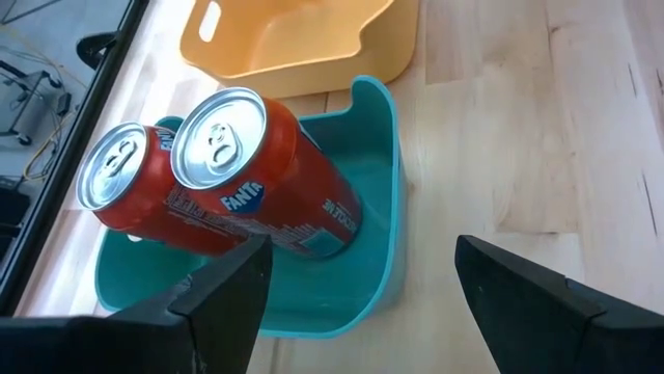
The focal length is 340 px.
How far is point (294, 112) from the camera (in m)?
0.318
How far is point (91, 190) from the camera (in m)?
0.182
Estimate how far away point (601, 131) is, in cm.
20.8
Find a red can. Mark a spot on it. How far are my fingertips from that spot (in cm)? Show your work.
Where the fingertips would meet: pixel (366, 249), depth: about 11.0 cm
Red can: pixel (254, 170), depth: about 14.6 cm
Ahead = object depth - fingertip depth = 14.6 - 11.0 = 3.6 cm
Right of the fingertips: about -4.5 cm
Down from the fingertips: about -2.8 cm
Straight-line distance = sqrt(ahead^2 + right^2 + down^2) = sqrt(3.6^2 + (-4.5)^2 + (-2.8)^2) = 6.4 cm
